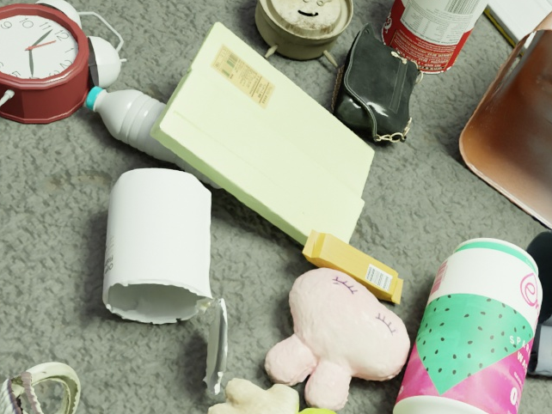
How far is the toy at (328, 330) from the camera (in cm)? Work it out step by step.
Opposite edges: (288, 293), (401, 370)
Actual span ≈ 10.6 cm
Span in the image = √((401 - 288)² + (370 - 293)²) = 137 px
Focal length ≈ 790 px
Depth = focal length · actual span / span in the image = 790 · 10.6 / 137 = 61.1 cm
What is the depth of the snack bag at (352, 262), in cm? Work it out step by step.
Opposite edges: (306, 241), (402, 292)
Actual span ≈ 8.9 cm
Span in the image = √((402 - 306)² + (292 - 241)²) = 109 px
Depth = focal length · actual span / span in the image = 790 · 8.9 / 109 = 64.5 cm
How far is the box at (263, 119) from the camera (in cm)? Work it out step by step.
Opposite edges: (181, 78), (359, 218)
Actual span ≈ 18.9 cm
Span in the image = √((359 - 181)² + (218 - 78)²) = 226 px
Depth = focal length · actual span / span in the image = 790 · 18.9 / 226 = 66.1 cm
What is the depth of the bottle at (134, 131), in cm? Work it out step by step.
Opposite edges: (89, 91), (216, 186)
Actual span ≈ 13.2 cm
Span in the image = √((216 - 89)² + (186 - 91)²) = 159 px
Depth = focal length · actual span / span in the image = 790 · 13.2 / 159 = 65.6 cm
